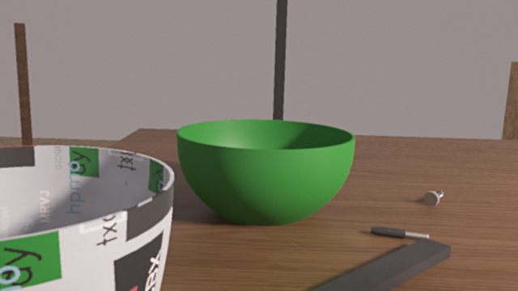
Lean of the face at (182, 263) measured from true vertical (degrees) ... 90 deg
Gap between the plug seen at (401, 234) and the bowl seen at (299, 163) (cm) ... 4 centimetres
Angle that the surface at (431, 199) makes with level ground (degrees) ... 89 deg
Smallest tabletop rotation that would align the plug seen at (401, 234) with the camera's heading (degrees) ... 74 deg
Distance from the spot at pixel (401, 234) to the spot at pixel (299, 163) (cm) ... 10 centimetres
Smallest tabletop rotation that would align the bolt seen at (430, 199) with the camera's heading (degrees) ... 40 deg
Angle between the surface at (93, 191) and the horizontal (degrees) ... 82 deg
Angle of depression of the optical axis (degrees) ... 11 deg
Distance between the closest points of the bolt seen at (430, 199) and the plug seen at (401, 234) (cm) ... 9 centimetres
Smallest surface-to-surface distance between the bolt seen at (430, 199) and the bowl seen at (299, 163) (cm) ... 9 centimetres
